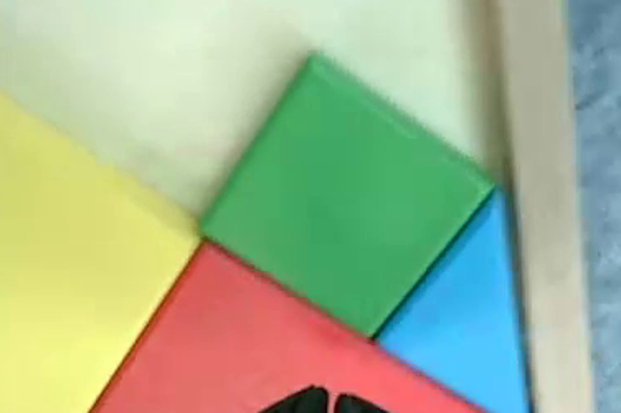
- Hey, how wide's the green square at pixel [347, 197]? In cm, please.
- 3.5cm
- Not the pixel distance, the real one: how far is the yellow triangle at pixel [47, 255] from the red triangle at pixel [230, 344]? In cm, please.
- 3.4cm
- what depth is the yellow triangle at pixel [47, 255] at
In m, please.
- 0.124m
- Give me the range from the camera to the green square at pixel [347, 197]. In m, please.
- 0.118m
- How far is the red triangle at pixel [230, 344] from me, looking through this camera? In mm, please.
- 130mm
